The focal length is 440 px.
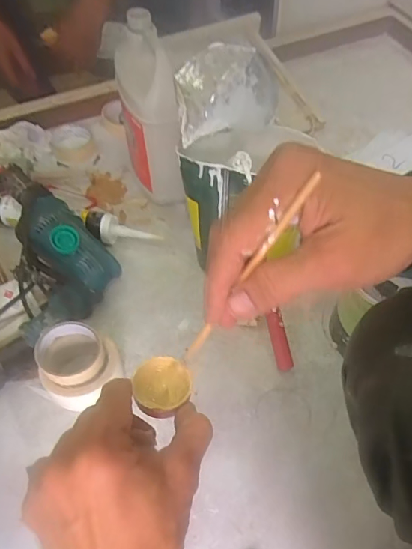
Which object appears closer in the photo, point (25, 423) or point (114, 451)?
point (114, 451)

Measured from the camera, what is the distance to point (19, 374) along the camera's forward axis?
64.0cm

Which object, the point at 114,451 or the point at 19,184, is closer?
the point at 114,451

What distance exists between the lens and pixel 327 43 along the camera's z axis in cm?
129.4

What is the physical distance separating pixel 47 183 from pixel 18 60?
1.196 ft

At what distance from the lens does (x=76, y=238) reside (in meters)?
0.714

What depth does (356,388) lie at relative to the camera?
28.0 centimetres

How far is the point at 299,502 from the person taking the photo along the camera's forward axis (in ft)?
1.702

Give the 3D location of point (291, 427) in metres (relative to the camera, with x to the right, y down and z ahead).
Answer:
(0.124, 0.223, 0.593)

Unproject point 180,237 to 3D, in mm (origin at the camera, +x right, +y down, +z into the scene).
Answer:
(-43, -54, 837)

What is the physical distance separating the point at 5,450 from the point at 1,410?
58mm

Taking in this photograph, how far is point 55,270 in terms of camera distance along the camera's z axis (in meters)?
0.706

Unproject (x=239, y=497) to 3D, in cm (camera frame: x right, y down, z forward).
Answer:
(4.4, 29.6, 52.7)

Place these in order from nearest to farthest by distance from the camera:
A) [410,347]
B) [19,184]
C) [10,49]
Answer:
[410,347], [19,184], [10,49]

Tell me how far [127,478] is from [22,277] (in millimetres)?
559

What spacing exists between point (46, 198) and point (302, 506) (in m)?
0.610

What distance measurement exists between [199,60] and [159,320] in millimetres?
358

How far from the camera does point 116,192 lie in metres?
0.914

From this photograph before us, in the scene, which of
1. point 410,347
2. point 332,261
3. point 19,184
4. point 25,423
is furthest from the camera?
point 19,184

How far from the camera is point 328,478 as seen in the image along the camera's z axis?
0.534 meters

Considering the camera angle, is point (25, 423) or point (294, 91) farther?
point (294, 91)

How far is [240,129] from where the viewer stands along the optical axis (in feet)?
2.204

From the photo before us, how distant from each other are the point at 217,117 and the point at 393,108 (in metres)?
0.683
